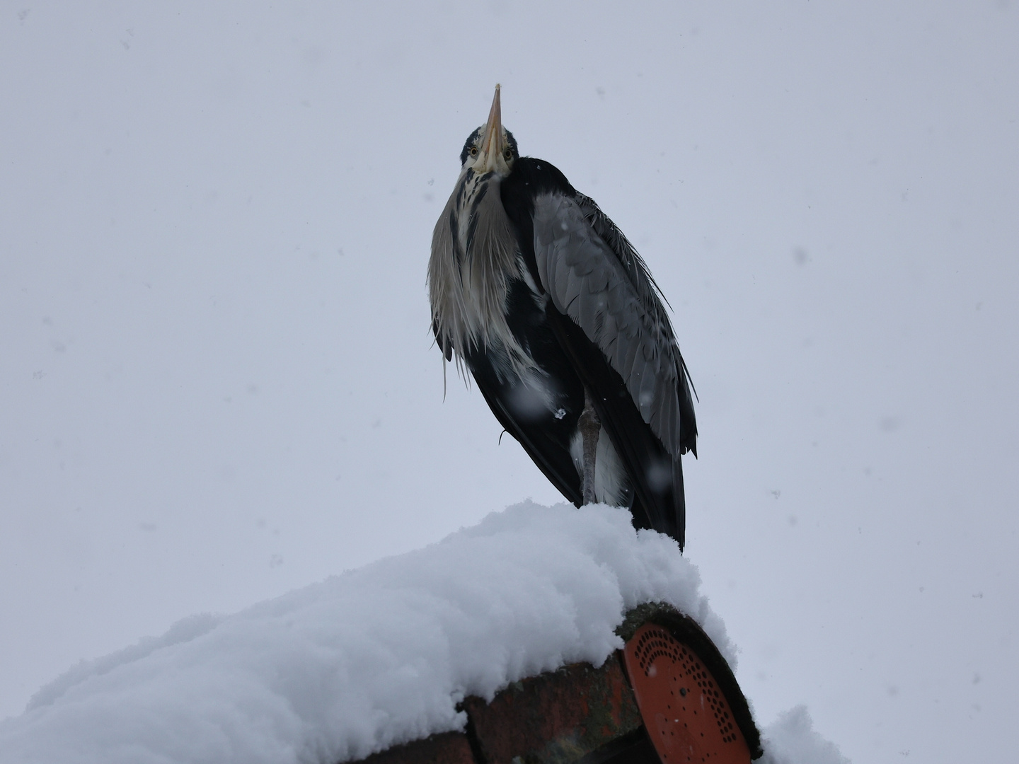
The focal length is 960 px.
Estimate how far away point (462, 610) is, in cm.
66.0
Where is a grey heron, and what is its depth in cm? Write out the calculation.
Position in the image: (562, 330)
Opposite edges: (465, 147), (681, 546)
Apparent size = sqrt((681 - 465)**2 + (546 - 147)**2) = 454 px
Physical size ~ 58.0 cm
Distance = focal length * physical size / apparent size = 960 * 58.0 / 454 = 122.6 cm
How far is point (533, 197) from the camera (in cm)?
123.3
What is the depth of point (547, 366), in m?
1.209
